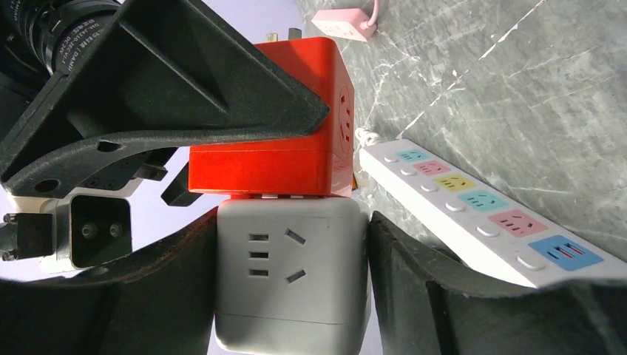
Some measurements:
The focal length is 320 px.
### If this photo were turned upside down, which would then appear lower in it: the red cube adapter at <301, 166> or the white cube adapter at <293, 297>?
the red cube adapter

### In a NumPy image array indexed as img[row, col] with row 0 at the top, is the row index of the white cube adapter at <293, 297> larger than that of the red cube adapter at <301, 166>?
yes

